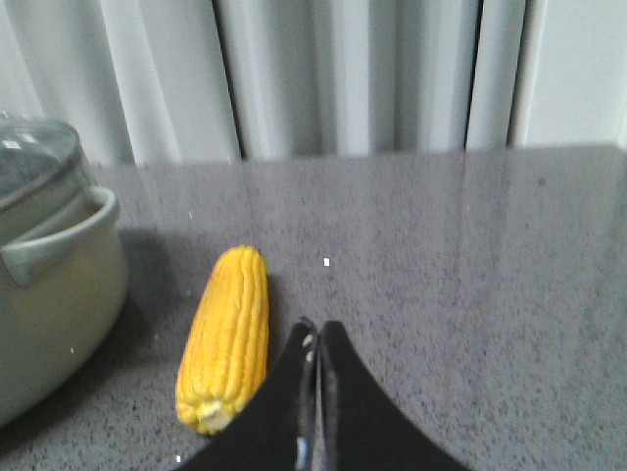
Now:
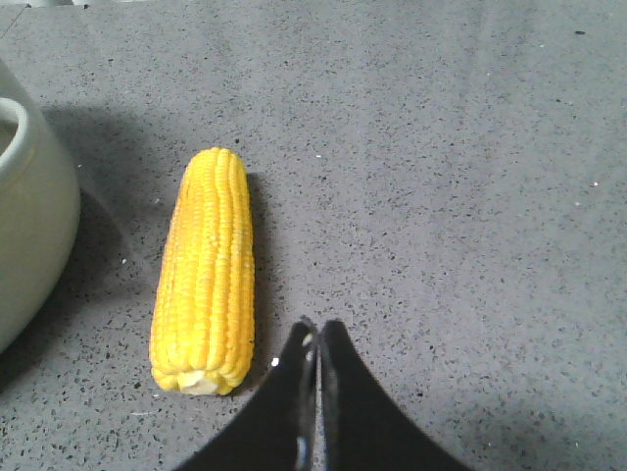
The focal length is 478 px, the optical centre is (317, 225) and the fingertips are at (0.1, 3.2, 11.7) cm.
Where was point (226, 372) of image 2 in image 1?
[240, 404]
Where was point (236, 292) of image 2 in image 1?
[253, 343]
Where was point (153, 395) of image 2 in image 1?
[171, 440]
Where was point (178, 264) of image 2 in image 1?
[207, 320]
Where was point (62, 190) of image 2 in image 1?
[115, 273]
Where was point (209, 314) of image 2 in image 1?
[230, 354]
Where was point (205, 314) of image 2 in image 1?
[226, 354]
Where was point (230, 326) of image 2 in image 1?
[246, 366]
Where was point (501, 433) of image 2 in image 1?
out of view
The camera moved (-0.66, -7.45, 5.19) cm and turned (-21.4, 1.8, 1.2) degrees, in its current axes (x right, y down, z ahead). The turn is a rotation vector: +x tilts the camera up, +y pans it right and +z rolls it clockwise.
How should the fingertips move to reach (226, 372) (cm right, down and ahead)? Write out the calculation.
Same point in image 1: (240, 404)
Lens distortion: small
Without the rotation = (240, 404) rotated by (21.4, -1.8, -1.2) degrees = (232, 220)
Disparity in y = 220 - 372 = -152 px
Pixels from centre = 220 - 225 = -5 px
Depth = (focal length × move down - pixels from centre × move ahead) / disparity = (478 × (-7.45) - (-5) × 5.19) / (-152) = (-3561.1 - (-25.95)) / (-152) = -3535.15 / (-152) = 23.3 cm
Right of the camera = (x - centre x) × depth / focal length = (226 - 317) × 23.3 / 478 = -4.4 cm
Down from the camera = (y - centre y) × depth / focal length = (372 - 225) × 23.3 / 478 = 7.2 cm
From the fingertips = (right, down, depth) - fingertips = (-4.4, 7.2, 23.3) - (0.1, 3.2, 11.7) = (-4.5, 4.0, 11.6) cm
Between the fingers? no
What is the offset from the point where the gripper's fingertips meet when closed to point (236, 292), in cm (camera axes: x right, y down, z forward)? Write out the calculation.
Same point in image 1: (253, 343)
Lens distortion: small
Without the rotation = (253, 343) rotated by (21.4, -1.8, -1.2) degrees = (240, 163)
Disparity in y = 163 - 292 = -129 px
Pixels from centre = 163 - 225 = -62 px
Depth = (focal length × move down - pixels from centre × move ahead) / disparity = (478 × (-7.45) - (-62) × 5.19) / (-129) = (-3561.1 - (-321.78)) / (-129) = -3239.32 / (-129) = 25.1 cm
Right of the camera = (x - centre x) × depth / focal length = (236 - 317) × 25.1 / 478 = -4.3 cm
Down from the camera = (y - centre y) × depth / focal length = (292 - 225) × 25.1 / 478 = 3.5 cm
From the fingertips = (right, down, depth) - fingertips = (-4.3, 3.5, 25.1) - (0.1, 3.2, 11.7) = (-4.4, 0.3, 13.4) cm
Between the fingers? no
